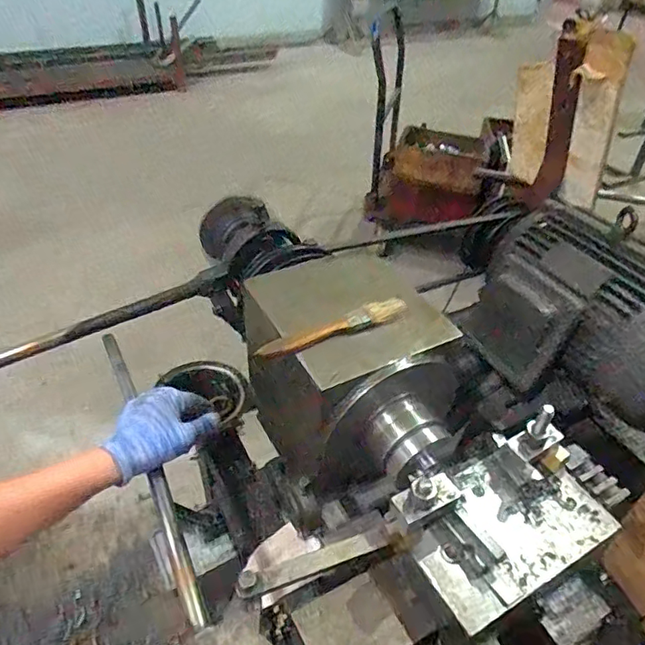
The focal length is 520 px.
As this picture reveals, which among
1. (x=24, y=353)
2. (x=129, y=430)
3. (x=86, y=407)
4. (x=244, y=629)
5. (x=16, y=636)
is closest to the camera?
(x=244, y=629)

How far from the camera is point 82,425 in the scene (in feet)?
2.25

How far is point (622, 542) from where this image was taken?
1.880 feet

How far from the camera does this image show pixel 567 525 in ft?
1.48

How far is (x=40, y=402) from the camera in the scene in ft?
2.10

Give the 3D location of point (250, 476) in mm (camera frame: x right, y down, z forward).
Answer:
(-100, 214, 721)

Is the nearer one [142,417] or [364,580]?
[364,580]

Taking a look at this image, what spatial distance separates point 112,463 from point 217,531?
0.26 metres

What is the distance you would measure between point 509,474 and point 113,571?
115.5 centimetres

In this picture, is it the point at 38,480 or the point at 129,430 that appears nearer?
the point at 38,480

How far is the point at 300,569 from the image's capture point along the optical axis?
43.8 centimetres

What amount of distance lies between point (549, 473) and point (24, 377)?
0.58 meters

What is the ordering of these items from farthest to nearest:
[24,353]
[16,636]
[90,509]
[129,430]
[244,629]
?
[90,509] → [16,636] → [24,353] → [129,430] → [244,629]

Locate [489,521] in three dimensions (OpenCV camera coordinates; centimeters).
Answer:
(14.5, 17.4, 44.8)

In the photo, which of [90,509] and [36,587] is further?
[90,509]

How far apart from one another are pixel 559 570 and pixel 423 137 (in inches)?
73.36

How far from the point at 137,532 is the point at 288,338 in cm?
122.8

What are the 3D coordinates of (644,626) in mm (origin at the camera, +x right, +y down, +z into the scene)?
(347, 328, 553)

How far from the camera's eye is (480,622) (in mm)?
391

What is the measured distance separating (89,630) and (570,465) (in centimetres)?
116.9

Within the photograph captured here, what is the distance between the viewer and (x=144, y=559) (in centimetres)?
128.8

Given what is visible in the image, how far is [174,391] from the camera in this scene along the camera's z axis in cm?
55.3

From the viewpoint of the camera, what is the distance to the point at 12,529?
45.6 centimetres
